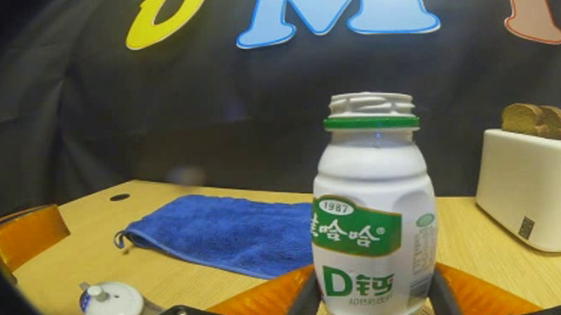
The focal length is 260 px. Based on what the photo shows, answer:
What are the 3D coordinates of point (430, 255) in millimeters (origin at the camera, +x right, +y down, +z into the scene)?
(67, 51, 95)

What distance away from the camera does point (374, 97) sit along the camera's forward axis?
9.4 centimetres

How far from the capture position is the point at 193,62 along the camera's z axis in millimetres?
500

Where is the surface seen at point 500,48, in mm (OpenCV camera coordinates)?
(336, -232, 264)

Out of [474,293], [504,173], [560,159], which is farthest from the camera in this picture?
[504,173]

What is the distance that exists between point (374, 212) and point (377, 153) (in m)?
0.03

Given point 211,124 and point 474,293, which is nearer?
point 474,293

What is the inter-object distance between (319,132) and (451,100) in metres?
0.23

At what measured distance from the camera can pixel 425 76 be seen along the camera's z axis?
0.34 meters

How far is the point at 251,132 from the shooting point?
1.597 ft

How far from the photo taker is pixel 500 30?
251 mm

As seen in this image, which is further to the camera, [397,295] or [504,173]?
[504,173]

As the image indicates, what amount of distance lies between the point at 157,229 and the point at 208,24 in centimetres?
45.6

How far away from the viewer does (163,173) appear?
66.7cm

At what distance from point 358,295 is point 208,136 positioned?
1.622 feet

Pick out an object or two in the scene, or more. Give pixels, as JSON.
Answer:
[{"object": "water bottle", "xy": [372, 232]}]

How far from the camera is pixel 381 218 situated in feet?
0.29

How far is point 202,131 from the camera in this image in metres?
0.54
